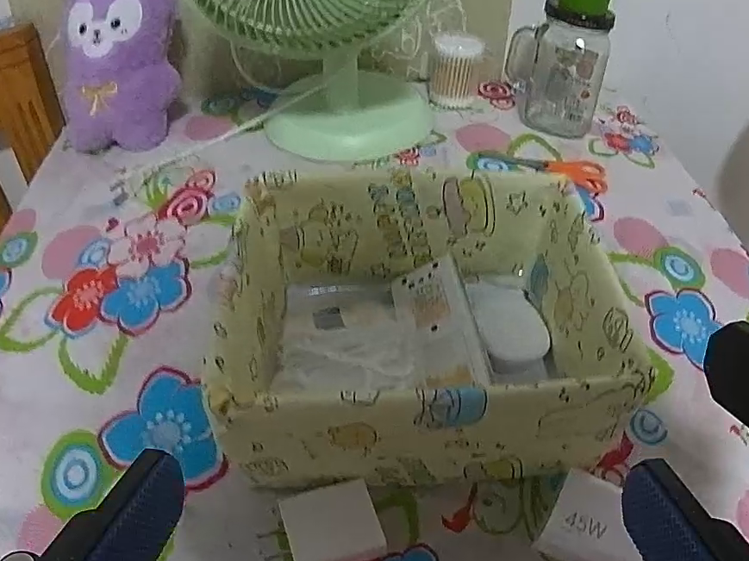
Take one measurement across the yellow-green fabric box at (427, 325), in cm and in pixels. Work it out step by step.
Actual size ≈ 17.6 cm
Edge pixels: (425, 170), (431, 484)
Size in the image = sqrt((431 - 425)^2 + (484 - 170)^2) = 314 px
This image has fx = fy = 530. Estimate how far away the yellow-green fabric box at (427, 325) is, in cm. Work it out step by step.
Depth = focal length * actual size / size in the image = 530 * 17.6 / 314 = 29.7 cm
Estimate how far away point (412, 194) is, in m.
0.310
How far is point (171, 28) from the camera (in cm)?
45.3
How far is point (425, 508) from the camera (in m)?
0.270
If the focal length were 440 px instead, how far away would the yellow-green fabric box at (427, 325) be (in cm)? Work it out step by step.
Depth = focal length * actual size / size in the image = 440 * 17.6 / 314 = 24.7 cm
